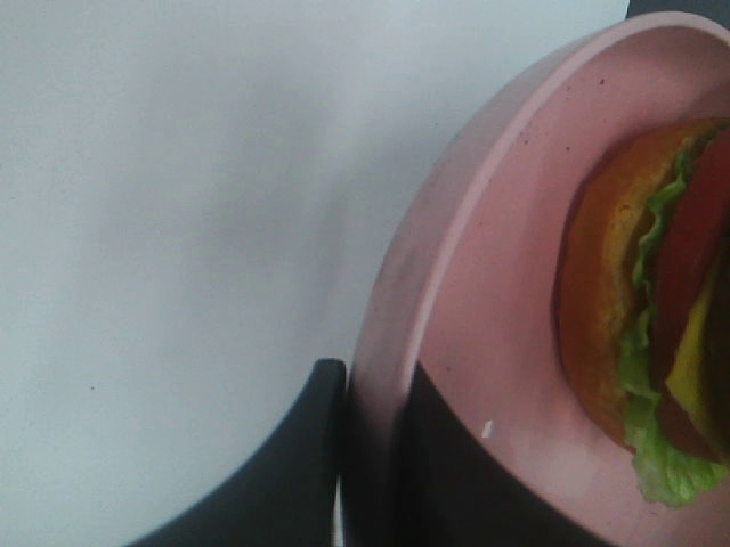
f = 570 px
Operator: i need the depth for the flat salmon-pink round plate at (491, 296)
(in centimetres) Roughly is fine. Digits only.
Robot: 15
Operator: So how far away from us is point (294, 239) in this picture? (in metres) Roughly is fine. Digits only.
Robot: 0.26
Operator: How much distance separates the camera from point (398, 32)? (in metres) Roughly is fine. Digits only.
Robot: 0.29
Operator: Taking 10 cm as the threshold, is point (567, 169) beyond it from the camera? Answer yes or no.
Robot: yes
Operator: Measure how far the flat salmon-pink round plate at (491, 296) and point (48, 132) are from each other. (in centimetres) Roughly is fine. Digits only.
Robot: 17
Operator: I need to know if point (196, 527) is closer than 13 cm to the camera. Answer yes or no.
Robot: yes
